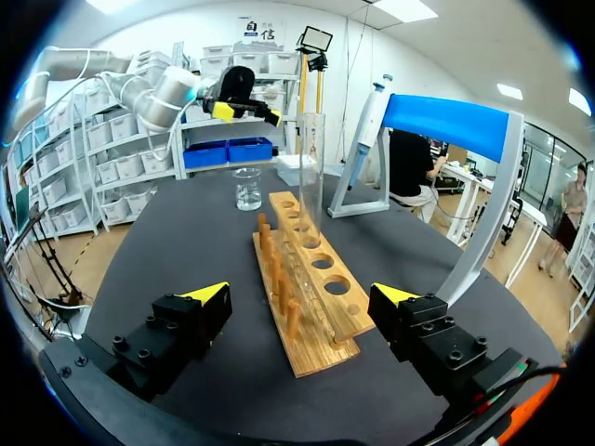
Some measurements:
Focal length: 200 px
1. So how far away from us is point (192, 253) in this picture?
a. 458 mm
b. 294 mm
b
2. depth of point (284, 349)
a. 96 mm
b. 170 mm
b
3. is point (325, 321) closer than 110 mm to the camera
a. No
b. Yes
a
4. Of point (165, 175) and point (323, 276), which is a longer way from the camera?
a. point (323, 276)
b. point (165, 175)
b
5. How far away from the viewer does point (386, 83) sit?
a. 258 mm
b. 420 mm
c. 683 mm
a
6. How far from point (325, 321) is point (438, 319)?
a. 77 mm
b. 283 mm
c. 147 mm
c
